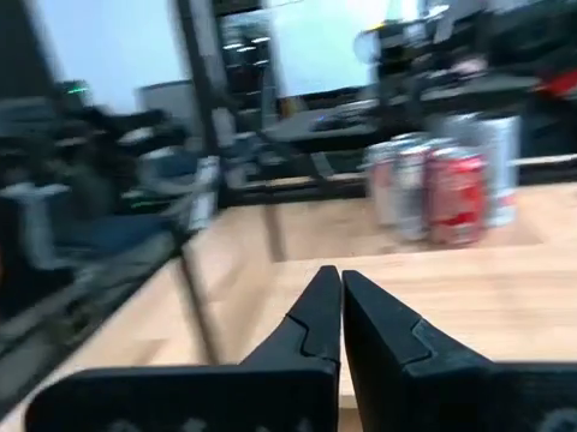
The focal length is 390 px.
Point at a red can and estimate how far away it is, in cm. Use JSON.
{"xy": [457, 202], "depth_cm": 49.2}
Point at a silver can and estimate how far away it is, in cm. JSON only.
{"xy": [409, 175], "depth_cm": 52.3}
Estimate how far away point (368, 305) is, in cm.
8.0
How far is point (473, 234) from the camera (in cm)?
51.6
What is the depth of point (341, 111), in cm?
125.7
